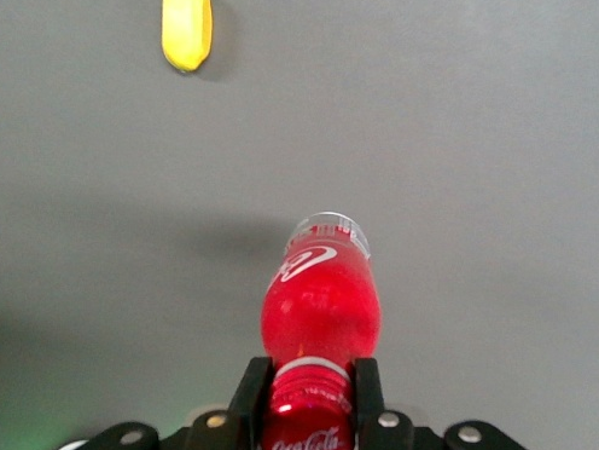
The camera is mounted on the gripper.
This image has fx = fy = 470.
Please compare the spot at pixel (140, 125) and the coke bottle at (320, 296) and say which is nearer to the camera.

coke bottle at (320, 296)

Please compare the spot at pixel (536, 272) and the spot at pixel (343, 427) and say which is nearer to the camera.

spot at pixel (343, 427)

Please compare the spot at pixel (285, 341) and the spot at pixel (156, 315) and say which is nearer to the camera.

spot at pixel (285, 341)

